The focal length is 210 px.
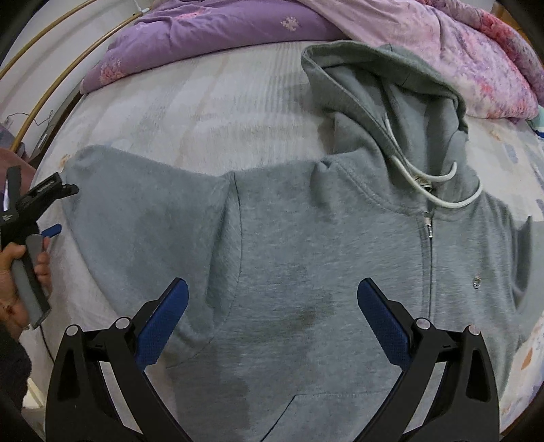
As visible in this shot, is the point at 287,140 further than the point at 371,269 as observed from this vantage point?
Yes

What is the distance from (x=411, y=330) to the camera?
0.218 feet

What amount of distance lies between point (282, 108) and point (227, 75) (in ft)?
0.505

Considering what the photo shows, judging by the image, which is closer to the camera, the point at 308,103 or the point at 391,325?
the point at 391,325

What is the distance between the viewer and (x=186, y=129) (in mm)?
281

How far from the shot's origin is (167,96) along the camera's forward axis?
1.049 feet

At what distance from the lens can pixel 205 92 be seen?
0.309 metres

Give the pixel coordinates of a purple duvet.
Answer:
(217, 30)

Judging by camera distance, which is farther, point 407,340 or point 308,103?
point 308,103

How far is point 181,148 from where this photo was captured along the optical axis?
0.269 metres

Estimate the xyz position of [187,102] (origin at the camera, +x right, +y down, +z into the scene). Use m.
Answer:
(-0.145, -0.209, 0.304)

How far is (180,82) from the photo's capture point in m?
0.334

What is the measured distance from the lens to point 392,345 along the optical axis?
0.237 feet

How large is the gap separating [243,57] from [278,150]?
0.282m

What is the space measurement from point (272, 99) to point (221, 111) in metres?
0.081

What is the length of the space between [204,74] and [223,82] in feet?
0.222

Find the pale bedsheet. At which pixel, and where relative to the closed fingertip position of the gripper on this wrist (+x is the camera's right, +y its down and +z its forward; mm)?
(211, 112), offset (-93, -207, 159)

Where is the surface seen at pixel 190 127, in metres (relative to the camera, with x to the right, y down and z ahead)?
(-0.122, -0.145, 0.281)

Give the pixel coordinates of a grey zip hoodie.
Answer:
[306,231]

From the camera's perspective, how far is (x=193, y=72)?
1.125ft
